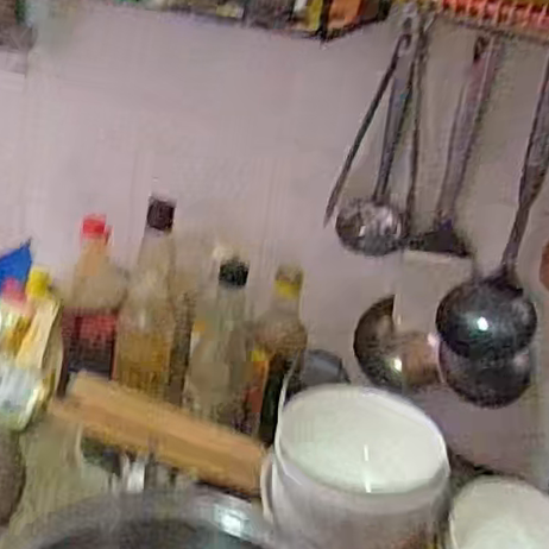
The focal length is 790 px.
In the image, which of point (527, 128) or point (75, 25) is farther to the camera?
point (75, 25)

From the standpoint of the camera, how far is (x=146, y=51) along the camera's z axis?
42.89 inches

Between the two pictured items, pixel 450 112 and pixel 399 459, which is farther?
pixel 450 112

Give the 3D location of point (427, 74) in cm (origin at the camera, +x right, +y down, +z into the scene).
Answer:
(16.1, -21.2, 85.2)

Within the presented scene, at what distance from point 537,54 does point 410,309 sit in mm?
318

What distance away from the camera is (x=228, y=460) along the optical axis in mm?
849

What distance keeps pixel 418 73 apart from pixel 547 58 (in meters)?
0.127

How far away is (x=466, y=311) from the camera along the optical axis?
0.904 meters

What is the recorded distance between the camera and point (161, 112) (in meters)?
1.128

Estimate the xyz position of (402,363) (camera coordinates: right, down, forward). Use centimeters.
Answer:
(15.4, 10.7, 98.3)

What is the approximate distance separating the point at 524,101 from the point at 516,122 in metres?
0.024

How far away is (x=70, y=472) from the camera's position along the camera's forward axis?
2.757 ft

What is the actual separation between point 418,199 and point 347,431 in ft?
0.900

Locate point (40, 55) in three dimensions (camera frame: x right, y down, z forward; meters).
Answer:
(-0.357, -0.336, 1.181)

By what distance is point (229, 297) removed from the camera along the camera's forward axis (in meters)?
0.962

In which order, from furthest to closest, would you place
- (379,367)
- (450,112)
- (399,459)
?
(379,367) > (450,112) > (399,459)

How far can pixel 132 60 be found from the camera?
111.3cm

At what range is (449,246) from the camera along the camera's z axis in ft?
3.031

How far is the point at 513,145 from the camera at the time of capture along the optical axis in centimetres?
85.2

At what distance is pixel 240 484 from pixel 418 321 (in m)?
0.288

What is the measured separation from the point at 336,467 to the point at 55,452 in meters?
0.315

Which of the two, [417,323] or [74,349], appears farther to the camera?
[74,349]

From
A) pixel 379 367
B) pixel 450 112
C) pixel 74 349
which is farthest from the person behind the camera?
pixel 74 349
